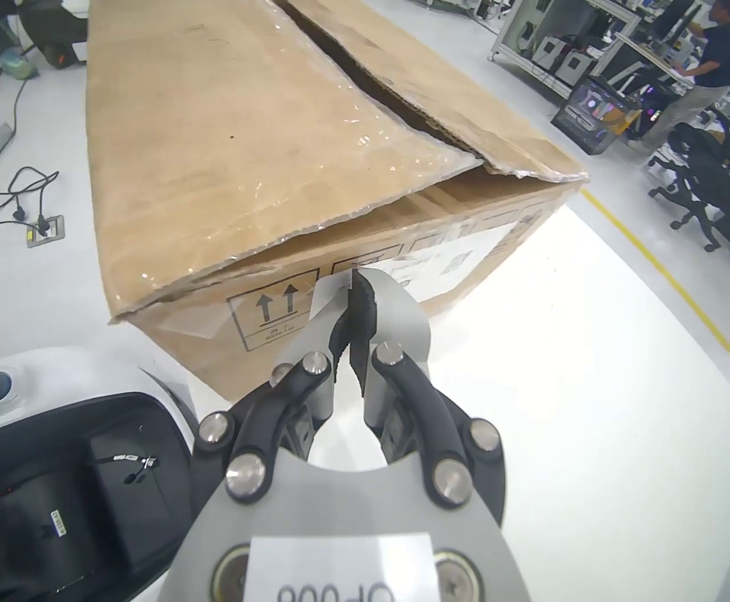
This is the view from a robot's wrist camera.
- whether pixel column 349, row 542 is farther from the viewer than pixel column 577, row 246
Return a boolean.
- false
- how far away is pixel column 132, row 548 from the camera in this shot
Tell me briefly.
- The scene depth at pixel column 132, row 548 is 40.3 cm.
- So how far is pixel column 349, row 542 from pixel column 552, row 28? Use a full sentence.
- The distance from pixel column 349, row 542 to pixel column 552, row 28 is 399.9 cm.
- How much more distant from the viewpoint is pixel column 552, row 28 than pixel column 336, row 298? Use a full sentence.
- Relative to the camera, pixel column 552, row 28 is deeper than pixel column 336, row 298 by 219.4 cm.
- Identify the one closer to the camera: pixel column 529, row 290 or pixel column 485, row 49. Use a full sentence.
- Looking at pixel column 529, row 290 and pixel column 485, row 49, what sits nearer the lens is pixel column 529, row 290.
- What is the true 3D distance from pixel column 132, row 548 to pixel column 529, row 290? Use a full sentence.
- The straight-line distance between pixel column 132, row 548 and pixel column 529, row 290 is 71.1 cm.
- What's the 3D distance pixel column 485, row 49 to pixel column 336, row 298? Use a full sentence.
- From pixel column 485, row 49 to pixel column 336, row 298 it is 435.2 cm.
